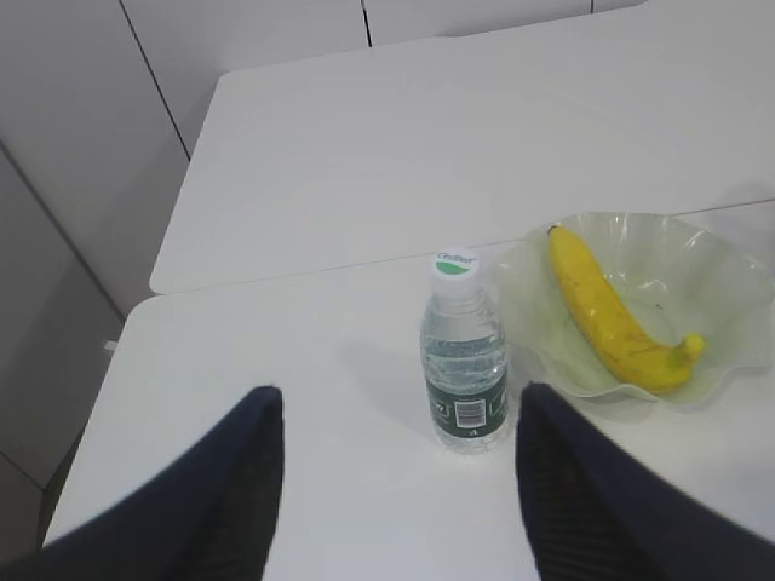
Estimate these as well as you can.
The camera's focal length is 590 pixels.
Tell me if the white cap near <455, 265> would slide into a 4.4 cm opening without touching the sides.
Yes
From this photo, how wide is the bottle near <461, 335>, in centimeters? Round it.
~5 cm
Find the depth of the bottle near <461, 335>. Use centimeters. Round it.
~38 cm
